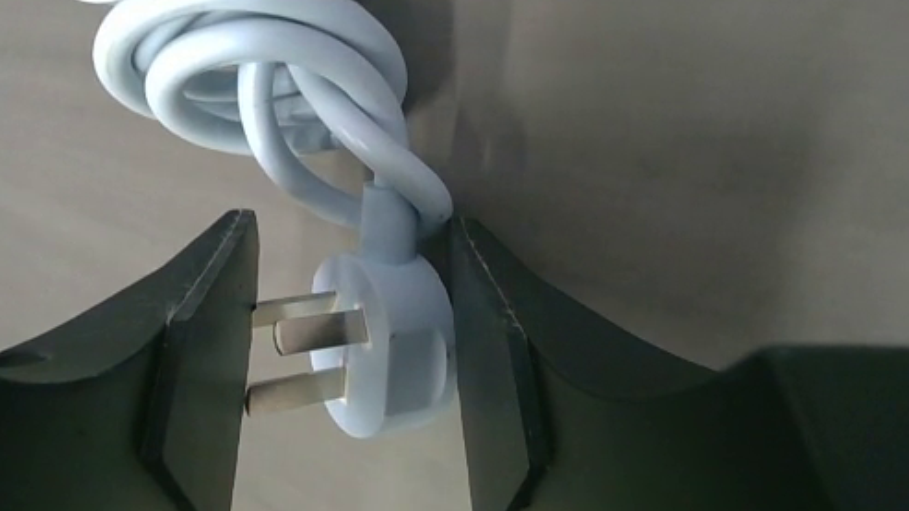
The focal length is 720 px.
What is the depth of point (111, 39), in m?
0.127
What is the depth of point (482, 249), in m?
0.123
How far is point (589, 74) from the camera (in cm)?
13.2
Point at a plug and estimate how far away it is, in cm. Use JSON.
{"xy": [375, 329], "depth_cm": 13.0}
